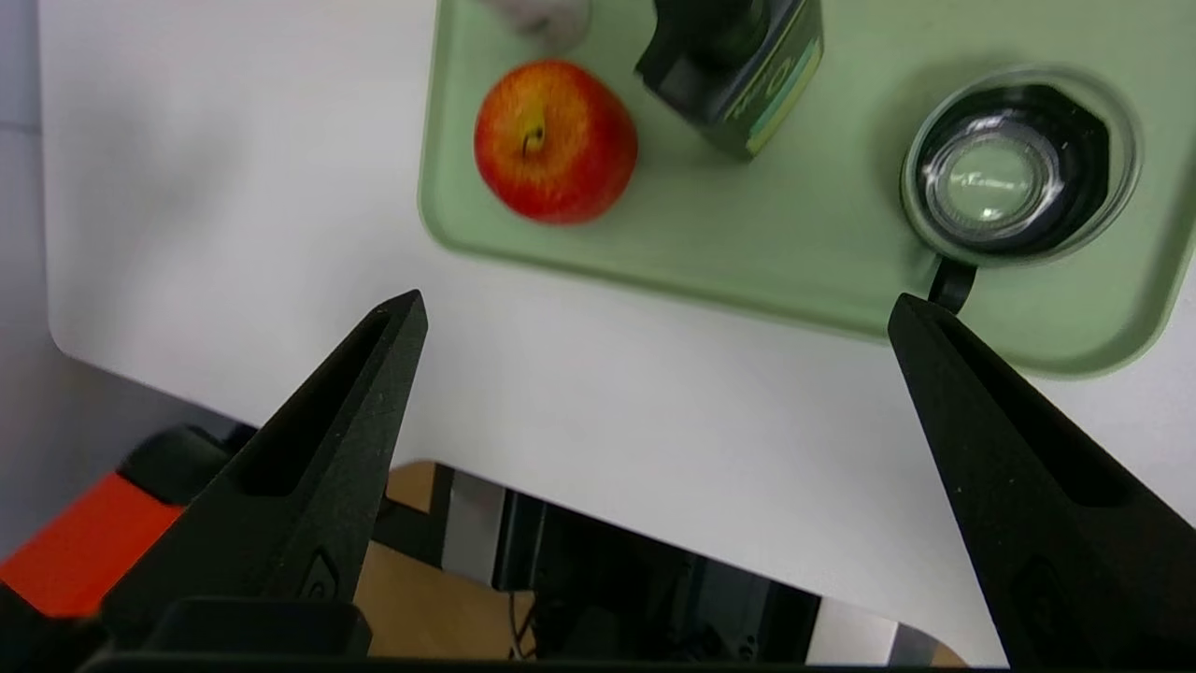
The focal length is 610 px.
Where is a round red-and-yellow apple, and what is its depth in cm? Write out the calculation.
Position in the image: (554, 134)
Edge pixels: (495, 85), (613, 203)
Apparent size = sqrt((613 - 495)^2 + (203 - 85)^2) = 167 px
True size ≈ 8.0 cm
Distance = focal length * true size / apparent size = 610 * 8.0 / 167 = 29.2 cm
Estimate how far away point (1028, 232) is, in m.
0.260
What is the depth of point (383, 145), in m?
0.398
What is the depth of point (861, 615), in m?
0.430
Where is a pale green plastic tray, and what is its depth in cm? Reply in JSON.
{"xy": [774, 236], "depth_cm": 31.3}
